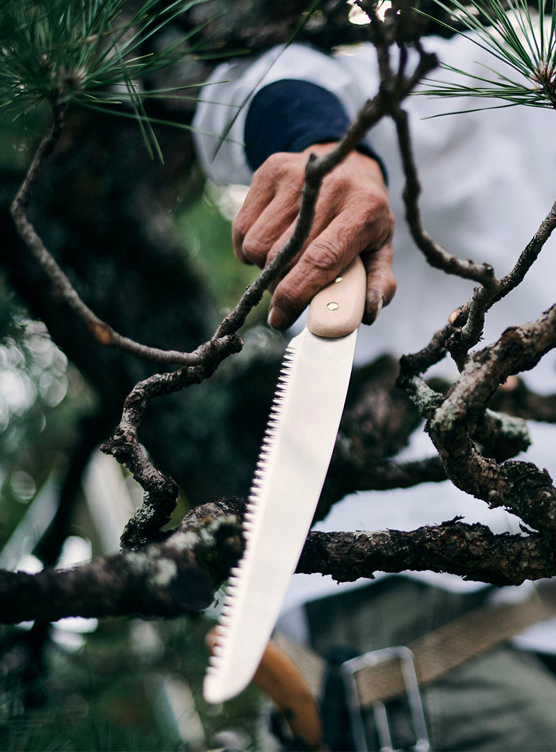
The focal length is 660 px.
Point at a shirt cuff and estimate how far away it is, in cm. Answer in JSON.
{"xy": [295, 121], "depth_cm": 44.6}
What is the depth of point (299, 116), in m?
0.448
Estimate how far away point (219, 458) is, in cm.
52.7
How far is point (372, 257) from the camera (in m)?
0.361
